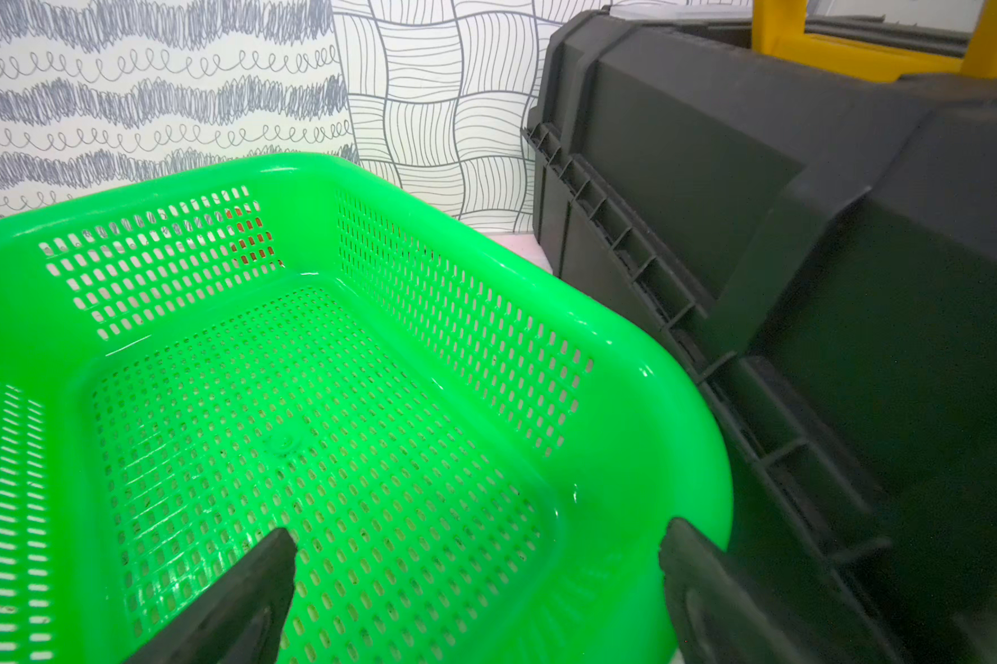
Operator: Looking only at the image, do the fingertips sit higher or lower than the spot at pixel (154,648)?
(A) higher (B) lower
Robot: A
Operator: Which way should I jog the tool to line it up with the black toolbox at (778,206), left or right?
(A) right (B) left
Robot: A
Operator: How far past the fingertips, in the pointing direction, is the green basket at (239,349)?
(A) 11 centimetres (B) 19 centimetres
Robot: B
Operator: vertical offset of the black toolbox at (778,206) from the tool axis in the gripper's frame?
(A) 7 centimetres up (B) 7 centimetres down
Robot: A
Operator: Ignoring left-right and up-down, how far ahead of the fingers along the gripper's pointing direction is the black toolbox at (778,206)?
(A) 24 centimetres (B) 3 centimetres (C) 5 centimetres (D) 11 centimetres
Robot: C
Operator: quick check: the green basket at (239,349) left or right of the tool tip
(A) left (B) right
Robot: A
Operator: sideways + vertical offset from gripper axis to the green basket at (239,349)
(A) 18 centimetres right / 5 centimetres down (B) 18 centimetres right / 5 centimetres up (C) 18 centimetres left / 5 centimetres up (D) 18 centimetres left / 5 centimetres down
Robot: D
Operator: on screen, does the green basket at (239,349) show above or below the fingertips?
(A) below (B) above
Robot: B
